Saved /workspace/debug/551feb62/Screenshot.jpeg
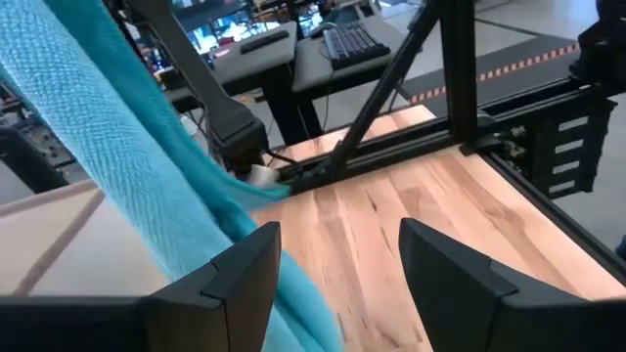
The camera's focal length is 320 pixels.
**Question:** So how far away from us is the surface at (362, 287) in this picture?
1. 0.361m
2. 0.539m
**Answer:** 1.

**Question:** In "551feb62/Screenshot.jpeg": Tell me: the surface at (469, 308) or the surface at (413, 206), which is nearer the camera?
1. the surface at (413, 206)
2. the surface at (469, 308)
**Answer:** 2.

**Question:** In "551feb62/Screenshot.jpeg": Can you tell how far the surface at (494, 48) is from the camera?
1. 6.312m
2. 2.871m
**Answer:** 2.

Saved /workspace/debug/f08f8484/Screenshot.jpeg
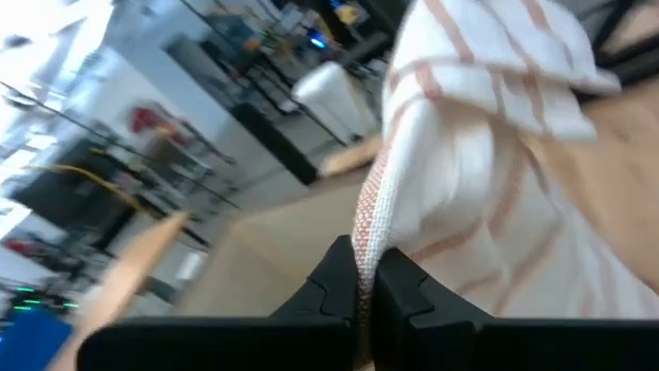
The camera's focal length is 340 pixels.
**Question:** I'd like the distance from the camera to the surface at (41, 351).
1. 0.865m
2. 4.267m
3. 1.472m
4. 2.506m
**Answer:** 3.

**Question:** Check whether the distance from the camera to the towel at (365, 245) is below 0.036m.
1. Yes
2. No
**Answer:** 2.

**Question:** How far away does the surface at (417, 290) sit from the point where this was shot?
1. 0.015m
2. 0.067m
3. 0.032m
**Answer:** 2.

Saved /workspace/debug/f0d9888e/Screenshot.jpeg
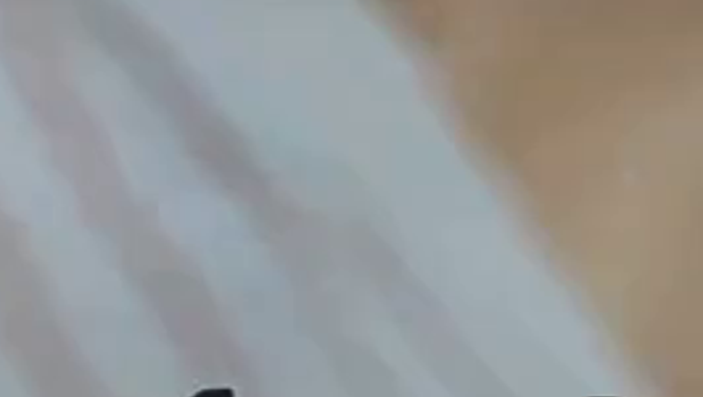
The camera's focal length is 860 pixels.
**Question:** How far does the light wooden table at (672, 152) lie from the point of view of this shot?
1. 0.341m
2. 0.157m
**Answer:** 1.

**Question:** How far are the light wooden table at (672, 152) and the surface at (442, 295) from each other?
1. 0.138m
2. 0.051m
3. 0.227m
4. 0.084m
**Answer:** 1.

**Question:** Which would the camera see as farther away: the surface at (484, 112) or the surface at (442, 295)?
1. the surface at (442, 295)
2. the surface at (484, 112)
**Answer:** 2.

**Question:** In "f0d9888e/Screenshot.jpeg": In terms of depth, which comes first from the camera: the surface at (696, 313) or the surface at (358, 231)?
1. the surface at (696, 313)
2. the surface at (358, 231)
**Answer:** 2.

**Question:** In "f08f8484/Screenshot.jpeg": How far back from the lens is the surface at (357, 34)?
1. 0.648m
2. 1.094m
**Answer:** 2.

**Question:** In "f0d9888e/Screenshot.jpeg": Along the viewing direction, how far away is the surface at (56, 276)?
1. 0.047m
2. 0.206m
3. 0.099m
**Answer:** 2.

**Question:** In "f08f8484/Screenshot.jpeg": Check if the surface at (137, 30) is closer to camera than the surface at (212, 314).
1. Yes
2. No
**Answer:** 2.

